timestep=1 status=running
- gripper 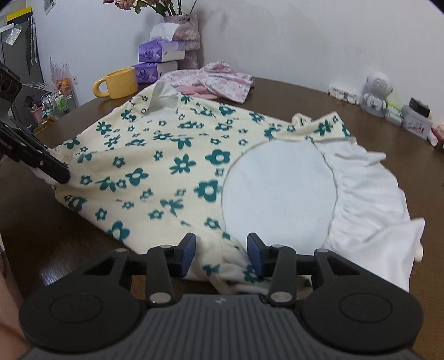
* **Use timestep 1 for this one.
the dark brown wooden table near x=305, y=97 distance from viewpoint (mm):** 499
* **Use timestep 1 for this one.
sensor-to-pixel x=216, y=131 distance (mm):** 316
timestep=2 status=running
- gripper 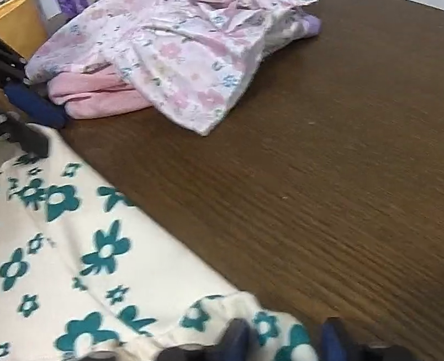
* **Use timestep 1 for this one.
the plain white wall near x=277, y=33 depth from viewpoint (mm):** 523
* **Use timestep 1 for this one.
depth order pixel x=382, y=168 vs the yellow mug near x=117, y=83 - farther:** yellow mug near x=117, y=83
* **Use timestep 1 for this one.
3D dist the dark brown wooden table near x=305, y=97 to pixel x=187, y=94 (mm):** 314
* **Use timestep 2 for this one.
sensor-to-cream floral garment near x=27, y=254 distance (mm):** 231
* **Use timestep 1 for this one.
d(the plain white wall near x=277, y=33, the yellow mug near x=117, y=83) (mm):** 523
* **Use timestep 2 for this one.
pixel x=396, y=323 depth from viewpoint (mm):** 158
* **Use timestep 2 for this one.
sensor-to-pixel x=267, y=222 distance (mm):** 214
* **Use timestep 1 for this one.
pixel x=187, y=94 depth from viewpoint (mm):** 435
